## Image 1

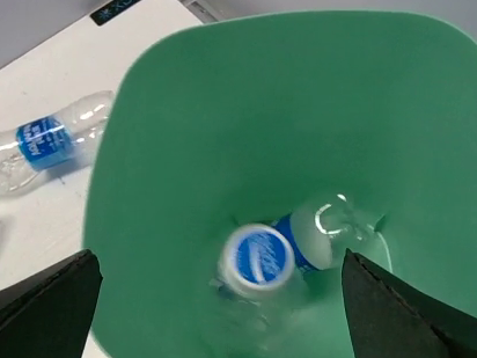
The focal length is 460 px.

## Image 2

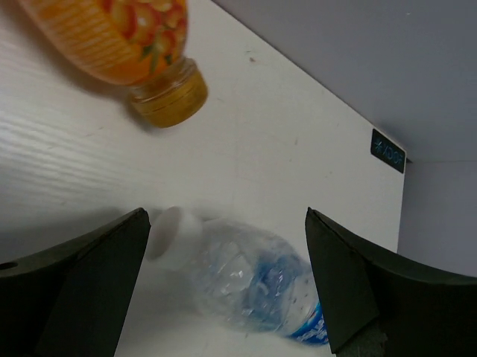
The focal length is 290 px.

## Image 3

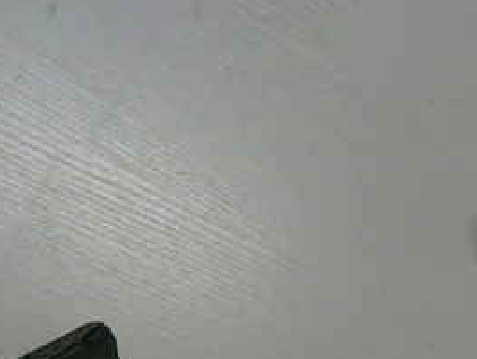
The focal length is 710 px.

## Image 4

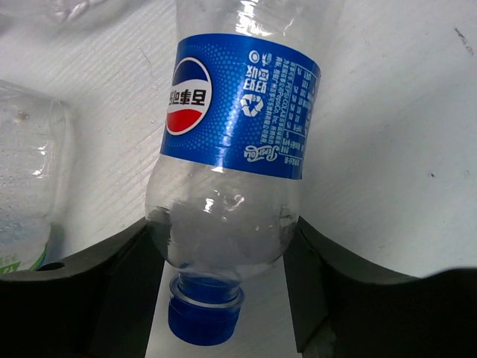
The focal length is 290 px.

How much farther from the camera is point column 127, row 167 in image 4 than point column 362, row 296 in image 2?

74 mm

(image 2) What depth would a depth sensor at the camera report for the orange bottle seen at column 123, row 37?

~111 mm

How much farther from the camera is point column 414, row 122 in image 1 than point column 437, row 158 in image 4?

163 mm

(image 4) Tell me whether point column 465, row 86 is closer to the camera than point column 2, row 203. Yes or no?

Yes

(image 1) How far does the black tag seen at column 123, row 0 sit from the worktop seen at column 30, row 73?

~174 mm

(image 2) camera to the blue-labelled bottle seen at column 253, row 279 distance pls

~159 mm

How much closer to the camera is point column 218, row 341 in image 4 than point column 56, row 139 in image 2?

23 mm

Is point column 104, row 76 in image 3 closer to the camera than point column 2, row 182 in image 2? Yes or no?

No

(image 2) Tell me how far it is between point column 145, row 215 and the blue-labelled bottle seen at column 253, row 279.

~67 mm

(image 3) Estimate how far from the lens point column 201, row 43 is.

~339 mm

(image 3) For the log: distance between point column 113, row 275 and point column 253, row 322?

~67 mm

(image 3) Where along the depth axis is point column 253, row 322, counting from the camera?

~326 mm

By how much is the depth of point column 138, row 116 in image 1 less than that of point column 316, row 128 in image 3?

81 mm

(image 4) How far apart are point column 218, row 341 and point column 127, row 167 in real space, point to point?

~97 mm

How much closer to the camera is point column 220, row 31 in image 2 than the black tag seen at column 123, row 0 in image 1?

486 mm

